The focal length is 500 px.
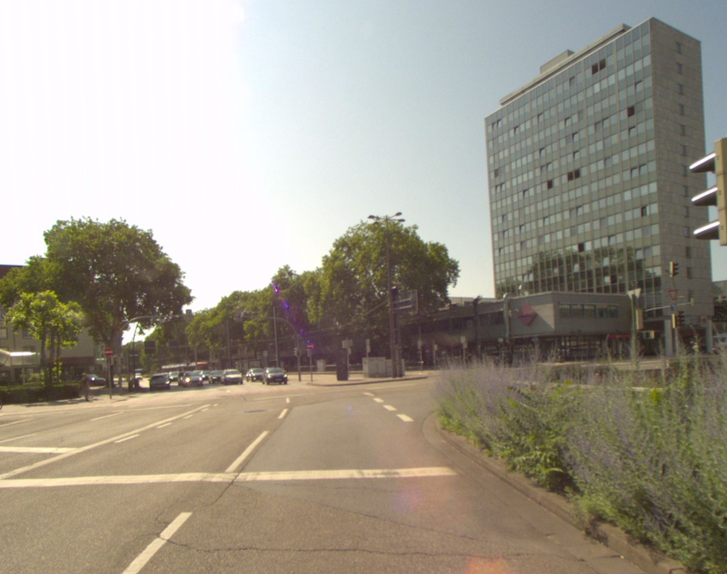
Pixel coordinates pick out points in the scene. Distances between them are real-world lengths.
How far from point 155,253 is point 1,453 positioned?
47.7 metres

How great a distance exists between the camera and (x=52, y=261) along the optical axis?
5471cm

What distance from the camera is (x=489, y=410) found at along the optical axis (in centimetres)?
698

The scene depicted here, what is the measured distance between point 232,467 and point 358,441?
3.09 meters

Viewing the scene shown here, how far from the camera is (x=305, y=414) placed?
15316mm

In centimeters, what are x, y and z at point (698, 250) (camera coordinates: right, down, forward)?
(4526, -435, 7320)

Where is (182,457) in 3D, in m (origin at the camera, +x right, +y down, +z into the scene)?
(-3.41, 3.18, 8.72)

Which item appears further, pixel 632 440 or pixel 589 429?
pixel 589 429

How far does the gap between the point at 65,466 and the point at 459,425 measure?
7.07 meters

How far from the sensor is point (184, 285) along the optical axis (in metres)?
58.7

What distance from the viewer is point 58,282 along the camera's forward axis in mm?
46749

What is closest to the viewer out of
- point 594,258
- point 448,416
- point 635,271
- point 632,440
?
point 632,440

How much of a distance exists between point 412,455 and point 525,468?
282 cm

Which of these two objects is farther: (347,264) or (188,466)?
(347,264)

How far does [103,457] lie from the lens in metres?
8.87

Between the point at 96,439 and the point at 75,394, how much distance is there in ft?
89.9

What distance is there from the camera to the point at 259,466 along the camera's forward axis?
776cm

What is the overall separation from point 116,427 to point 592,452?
14.1 m

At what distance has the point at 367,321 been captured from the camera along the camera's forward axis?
7123 centimetres

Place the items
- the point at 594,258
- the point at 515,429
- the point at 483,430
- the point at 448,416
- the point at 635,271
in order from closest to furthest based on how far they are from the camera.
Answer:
the point at 515,429 → the point at 483,430 → the point at 448,416 → the point at 635,271 → the point at 594,258

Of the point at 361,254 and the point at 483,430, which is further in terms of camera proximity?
the point at 361,254

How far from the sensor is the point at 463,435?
9139 mm

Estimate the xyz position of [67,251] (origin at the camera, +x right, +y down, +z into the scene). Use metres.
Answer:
(-30.45, -3.59, 49.92)
